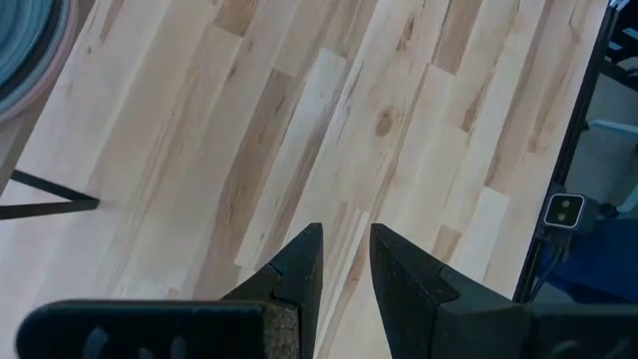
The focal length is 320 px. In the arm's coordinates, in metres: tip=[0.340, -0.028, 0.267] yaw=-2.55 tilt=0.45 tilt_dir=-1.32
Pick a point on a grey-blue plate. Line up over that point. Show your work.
Grey-blue plate: at (23, 31)
Where the gripper would land: (294, 216)
Error right in the image ≈ -0.165 m
Error up in the image ≈ 0.110 m
Image right, in the arm's axes = (cos(yaw), sin(yaw)) = (cos(-2.55), sin(-2.55)) = (-0.830, -0.558)
Image up, in the arm's axes = (-sin(yaw), cos(yaw)) = (0.558, -0.830)
Move = error right × image right + error up × image up = -0.165 × (-0.830, -0.558) + 0.110 × (0.558, -0.830) = (0.198, 0.001) m
Goal = tip + move = (0.340, -0.028) + (0.198, 0.001) = (0.538, -0.027) m
Distance to move = √(0.198² + 0.001²) = 0.198 m
Lined up before moving (within 0.02 m)? 0.198 ≥ 0.02, so no
